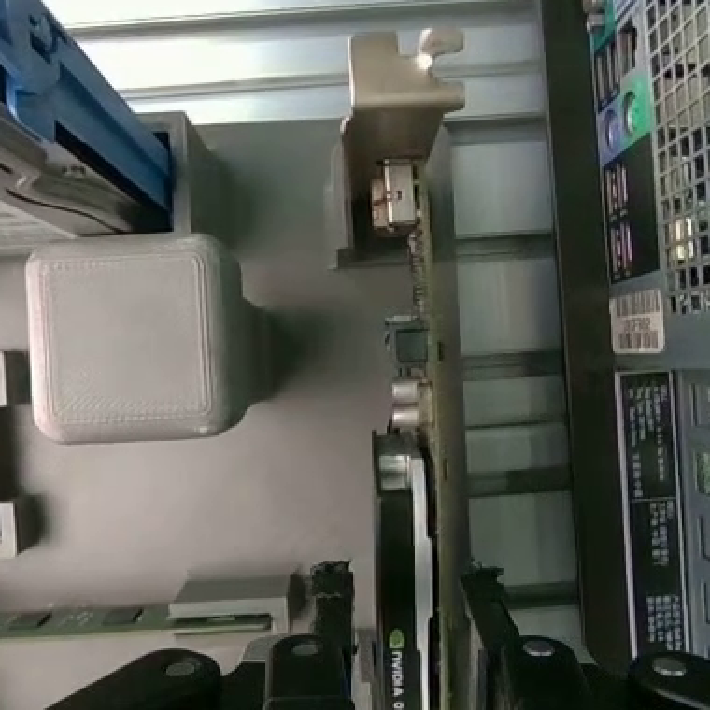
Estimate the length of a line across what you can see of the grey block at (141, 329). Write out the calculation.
Actual size ≈ 2.9 cm
Edge pixels: (137, 235), (147, 440)
Apparent size = √((147 − 137)² + (440 − 235)²) = 205 px
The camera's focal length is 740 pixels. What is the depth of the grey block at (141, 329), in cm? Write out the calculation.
Distance = focal length × actual size / apparent size = 740 × 2.9 / 205 = 10.5 cm
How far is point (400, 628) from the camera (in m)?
0.169
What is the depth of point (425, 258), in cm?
17.0
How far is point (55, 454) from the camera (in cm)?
24.0
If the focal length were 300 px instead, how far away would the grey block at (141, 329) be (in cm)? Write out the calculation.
Distance = focal length × actual size / apparent size = 300 × 2.9 / 205 = 4.2 cm
